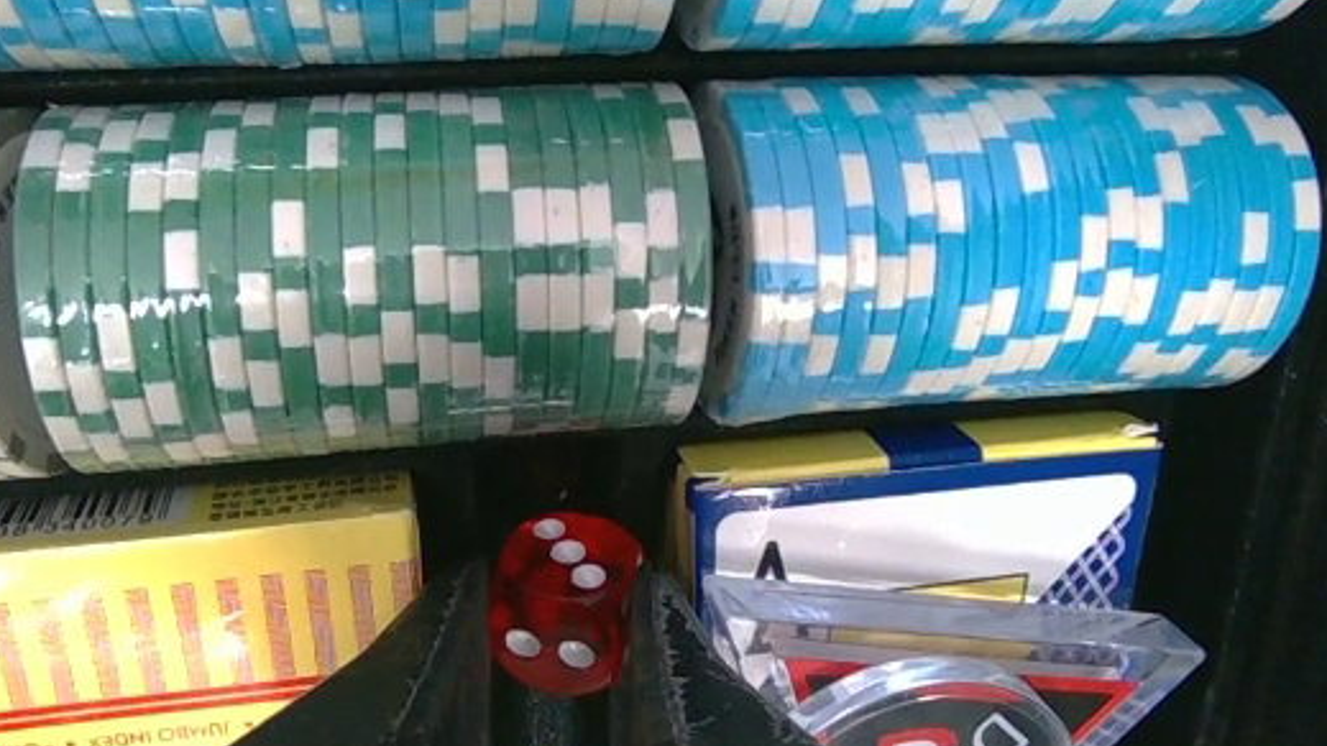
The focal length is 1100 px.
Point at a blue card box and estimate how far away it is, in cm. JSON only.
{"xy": [916, 512], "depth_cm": 14.3}
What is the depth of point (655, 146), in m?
0.11
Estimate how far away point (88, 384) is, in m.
0.10
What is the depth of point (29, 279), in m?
0.10
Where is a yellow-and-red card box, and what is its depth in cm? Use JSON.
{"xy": [118, 601], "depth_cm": 12.8}
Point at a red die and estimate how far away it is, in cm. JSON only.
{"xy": [563, 601], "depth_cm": 13.5}
